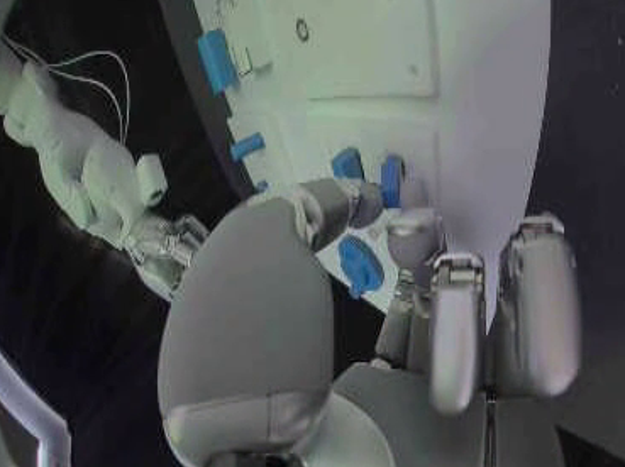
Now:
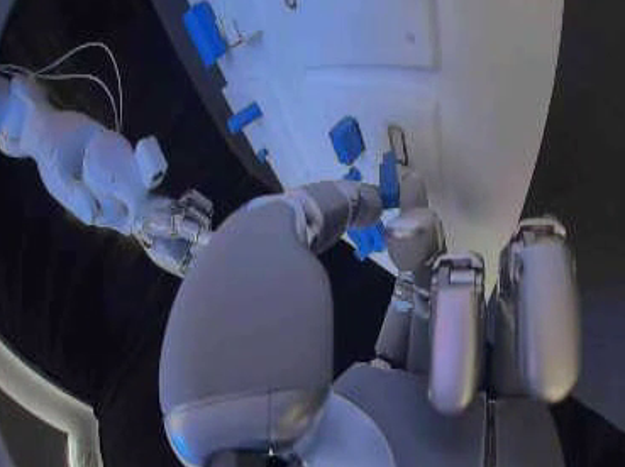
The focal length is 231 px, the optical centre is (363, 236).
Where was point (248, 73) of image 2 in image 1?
[254, 104]
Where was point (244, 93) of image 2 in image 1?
[249, 124]
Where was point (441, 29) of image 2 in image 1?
[440, 61]
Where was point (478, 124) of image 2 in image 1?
[474, 150]
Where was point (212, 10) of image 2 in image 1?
[225, 39]
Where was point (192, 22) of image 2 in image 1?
[204, 49]
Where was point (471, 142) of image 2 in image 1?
[468, 169]
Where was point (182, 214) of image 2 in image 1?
[177, 236]
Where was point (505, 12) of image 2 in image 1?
[497, 43]
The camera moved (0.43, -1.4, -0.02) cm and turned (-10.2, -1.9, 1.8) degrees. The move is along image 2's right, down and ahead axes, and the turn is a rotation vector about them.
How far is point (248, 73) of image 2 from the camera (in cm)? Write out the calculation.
Same point in image 1: (254, 104)
Lens distortion: too large to triangulate
Depth ~ 21.4 cm
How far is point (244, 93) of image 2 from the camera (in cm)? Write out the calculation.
Same point in image 1: (249, 124)
Lens distortion: too large to triangulate
Depth ~ 25.2 cm
